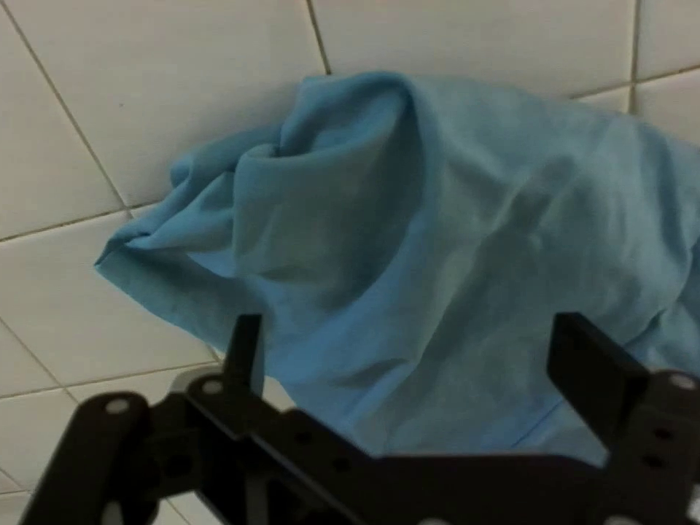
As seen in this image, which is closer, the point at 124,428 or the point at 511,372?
the point at 124,428

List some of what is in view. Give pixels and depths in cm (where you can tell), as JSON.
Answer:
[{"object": "blue cloth", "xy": [480, 270]}, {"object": "rounded ridge", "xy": [431, 167], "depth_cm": 17.1}, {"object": "white-tiled desk", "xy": [6, 131], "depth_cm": 22.5}]

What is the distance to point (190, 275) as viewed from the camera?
0.740ft

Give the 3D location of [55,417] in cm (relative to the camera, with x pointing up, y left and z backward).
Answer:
(-10.9, 20.7, -36.0)

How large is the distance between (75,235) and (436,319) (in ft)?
0.601

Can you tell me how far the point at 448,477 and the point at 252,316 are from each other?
0.252 ft

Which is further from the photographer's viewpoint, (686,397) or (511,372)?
(511,372)

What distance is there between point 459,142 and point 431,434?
0.131 metres

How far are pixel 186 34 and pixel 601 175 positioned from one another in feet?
0.521

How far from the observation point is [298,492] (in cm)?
8.3

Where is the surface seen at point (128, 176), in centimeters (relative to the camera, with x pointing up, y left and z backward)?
(4.0, 10.1, -23.9)

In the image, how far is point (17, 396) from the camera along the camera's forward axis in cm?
34.5

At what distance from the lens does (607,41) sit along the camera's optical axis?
204 mm

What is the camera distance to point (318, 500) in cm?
7.9

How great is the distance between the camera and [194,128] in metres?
0.224

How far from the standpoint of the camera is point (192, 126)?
0.735 feet

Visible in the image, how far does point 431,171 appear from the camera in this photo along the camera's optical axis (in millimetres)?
172

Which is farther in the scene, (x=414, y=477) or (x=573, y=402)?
(x=573, y=402)
